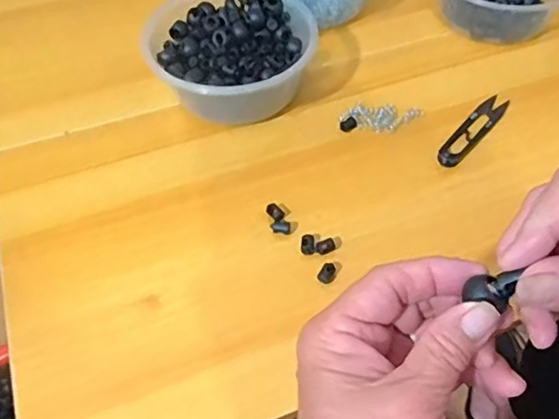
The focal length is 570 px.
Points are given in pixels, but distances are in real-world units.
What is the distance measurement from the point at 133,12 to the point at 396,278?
17.81 inches

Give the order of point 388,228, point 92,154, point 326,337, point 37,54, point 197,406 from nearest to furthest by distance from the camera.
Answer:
point 326,337
point 197,406
point 388,228
point 92,154
point 37,54

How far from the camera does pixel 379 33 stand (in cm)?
55.6

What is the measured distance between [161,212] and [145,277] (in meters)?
0.057

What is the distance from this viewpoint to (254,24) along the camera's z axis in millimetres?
499

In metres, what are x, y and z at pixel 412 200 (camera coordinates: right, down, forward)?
(0.102, -0.007, 0.432)

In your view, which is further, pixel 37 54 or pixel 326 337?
pixel 37 54

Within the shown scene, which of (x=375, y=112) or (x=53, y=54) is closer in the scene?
(x=375, y=112)

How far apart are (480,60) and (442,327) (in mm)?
377

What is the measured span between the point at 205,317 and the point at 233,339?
0.082 ft

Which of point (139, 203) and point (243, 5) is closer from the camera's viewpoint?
point (139, 203)

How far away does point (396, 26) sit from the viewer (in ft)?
1.844

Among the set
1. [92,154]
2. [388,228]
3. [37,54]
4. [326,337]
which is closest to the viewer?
[326,337]

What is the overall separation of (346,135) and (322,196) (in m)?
0.064

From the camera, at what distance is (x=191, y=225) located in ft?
1.418

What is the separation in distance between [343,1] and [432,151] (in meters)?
0.178

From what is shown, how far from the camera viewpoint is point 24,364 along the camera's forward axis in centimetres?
37.0

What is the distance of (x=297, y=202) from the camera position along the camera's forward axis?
44.3 centimetres

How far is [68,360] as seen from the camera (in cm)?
36.9

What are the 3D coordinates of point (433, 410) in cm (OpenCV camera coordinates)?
(5.4, 7.1, 19.5)

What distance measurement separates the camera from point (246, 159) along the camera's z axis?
1.536 feet

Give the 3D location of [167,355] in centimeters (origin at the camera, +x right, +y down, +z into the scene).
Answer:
(-7.1, 9.4, 37.2)

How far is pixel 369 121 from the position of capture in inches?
19.07
